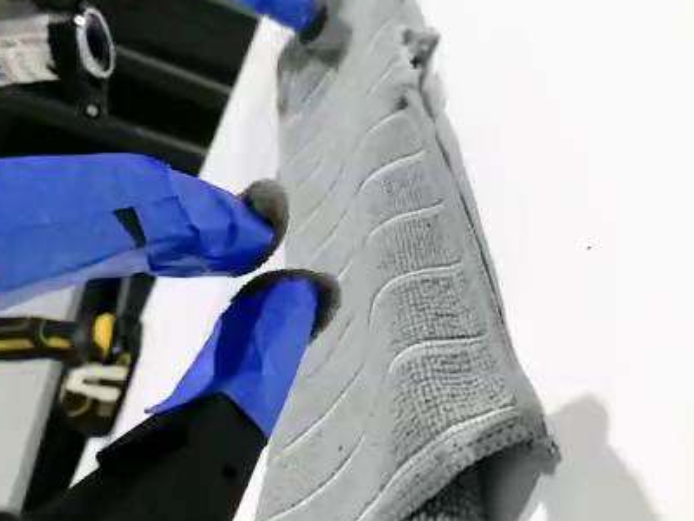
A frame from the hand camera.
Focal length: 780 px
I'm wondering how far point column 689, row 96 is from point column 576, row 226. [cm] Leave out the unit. 3.6
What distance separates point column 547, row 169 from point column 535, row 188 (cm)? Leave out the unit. 0.5
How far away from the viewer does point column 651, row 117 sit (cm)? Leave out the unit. 15.1
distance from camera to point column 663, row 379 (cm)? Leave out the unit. 13.3
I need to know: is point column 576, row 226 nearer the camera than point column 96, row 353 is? yes
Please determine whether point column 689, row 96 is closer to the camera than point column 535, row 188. yes
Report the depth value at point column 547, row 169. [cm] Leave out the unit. 18.1
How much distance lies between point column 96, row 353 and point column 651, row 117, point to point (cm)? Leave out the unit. 56.6
